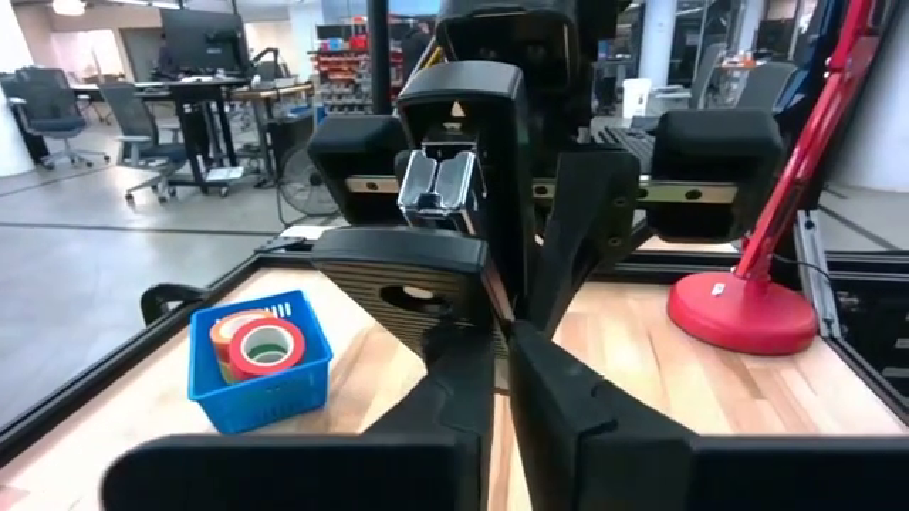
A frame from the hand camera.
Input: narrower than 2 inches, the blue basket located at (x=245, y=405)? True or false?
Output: false
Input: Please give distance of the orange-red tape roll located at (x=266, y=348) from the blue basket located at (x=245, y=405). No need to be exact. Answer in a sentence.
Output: They're about 2 inches apart.
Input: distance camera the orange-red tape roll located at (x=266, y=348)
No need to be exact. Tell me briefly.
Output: 17 inches from the camera.
